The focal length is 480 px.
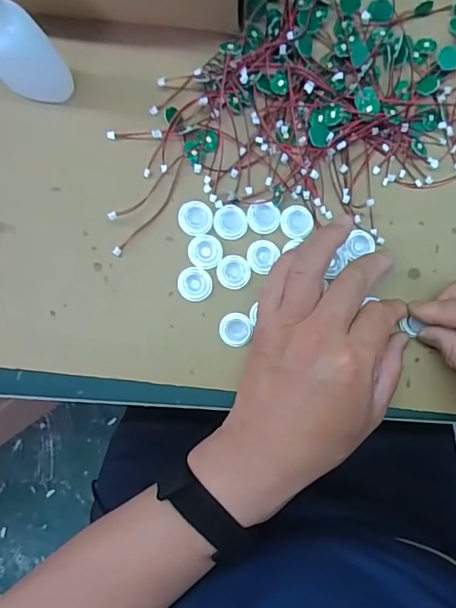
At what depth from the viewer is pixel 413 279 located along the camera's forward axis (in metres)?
0.34

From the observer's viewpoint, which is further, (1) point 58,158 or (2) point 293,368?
(1) point 58,158

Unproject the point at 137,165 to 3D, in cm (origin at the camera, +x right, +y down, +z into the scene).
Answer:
(-5.7, -8.8, 35.7)

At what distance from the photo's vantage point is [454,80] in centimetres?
34.5

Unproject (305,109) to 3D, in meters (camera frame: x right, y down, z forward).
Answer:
(0.057, -0.128, 0.349)

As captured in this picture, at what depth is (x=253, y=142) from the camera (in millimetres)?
351

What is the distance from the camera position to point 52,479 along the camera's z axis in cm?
106.5

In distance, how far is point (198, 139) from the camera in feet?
1.16

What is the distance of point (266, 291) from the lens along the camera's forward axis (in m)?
0.31

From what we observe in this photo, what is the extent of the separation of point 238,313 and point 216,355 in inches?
1.30

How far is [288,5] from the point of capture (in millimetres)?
352

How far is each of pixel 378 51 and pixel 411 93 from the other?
0.04 m

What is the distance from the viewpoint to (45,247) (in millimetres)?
353

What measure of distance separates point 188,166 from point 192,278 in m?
0.07

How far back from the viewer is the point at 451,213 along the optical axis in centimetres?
34.3

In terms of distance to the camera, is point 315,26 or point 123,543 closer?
point 123,543

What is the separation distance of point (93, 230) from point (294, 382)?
174 mm

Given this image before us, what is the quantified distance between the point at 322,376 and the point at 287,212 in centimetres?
12.8

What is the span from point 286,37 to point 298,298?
17.6cm

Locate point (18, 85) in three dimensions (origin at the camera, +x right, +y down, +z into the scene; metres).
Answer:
(-0.122, -0.127, 0.343)
